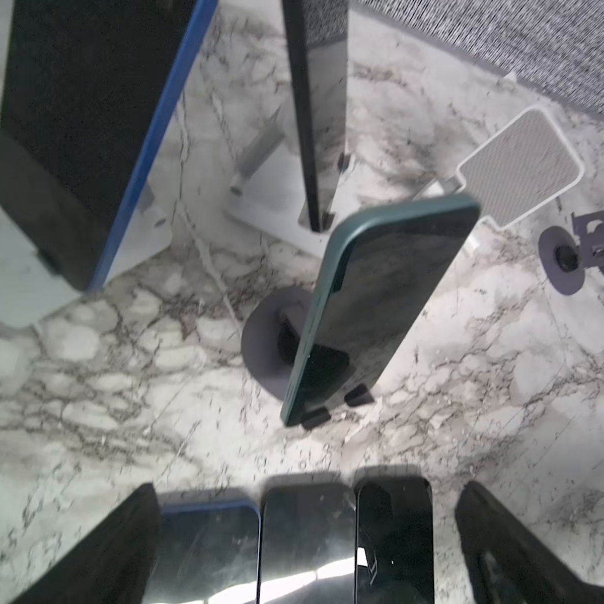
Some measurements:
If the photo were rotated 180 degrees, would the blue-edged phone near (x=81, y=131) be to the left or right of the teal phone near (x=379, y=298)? Right
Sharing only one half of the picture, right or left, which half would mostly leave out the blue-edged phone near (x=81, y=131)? Right
